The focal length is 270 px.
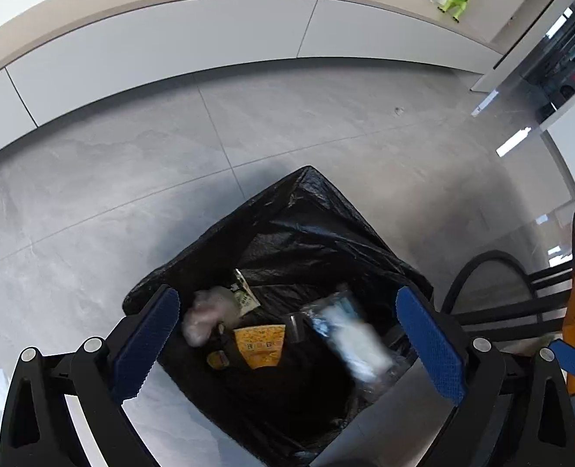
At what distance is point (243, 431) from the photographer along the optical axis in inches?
10.79

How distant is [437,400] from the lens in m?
0.525

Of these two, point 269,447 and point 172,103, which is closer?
point 269,447

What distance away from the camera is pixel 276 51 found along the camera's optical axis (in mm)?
516

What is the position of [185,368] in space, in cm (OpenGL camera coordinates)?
(-13.4, -18.0, -30.7)

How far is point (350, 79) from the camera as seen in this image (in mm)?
835

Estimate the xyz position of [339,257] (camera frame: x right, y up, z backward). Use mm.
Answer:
(84, -39, -427)

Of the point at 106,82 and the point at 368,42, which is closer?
the point at 106,82

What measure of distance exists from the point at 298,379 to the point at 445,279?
48.1cm

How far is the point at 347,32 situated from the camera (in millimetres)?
524

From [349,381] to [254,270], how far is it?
252mm

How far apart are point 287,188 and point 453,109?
1.106 meters

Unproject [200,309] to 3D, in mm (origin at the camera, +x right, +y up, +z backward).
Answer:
(-141, -124, -411)

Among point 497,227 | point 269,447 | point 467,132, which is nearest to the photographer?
point 269,447

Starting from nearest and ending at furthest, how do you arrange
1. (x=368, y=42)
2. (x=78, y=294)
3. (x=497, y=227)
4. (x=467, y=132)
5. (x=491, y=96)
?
(x=78, y=294) → (x=368, y=42) → (x=497, y=227) → (x=467, y=132) → (x=491, y=96)

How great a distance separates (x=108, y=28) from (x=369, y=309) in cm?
66.2

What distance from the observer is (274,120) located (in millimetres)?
677

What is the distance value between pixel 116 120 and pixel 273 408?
764 mm

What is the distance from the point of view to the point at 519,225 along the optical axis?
859mm

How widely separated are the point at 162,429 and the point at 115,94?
0.847 metres

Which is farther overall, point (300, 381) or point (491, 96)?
point (491, 96)

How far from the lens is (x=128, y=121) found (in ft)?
1.875

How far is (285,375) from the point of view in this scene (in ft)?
1.467
